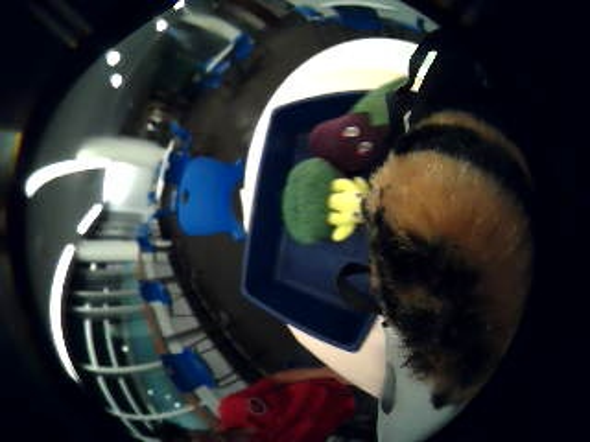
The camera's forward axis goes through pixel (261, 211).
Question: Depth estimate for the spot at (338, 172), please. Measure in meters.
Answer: 0.208 meters

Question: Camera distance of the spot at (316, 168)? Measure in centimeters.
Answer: 20.5 centimeters

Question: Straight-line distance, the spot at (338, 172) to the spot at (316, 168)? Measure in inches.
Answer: 1.6 inches

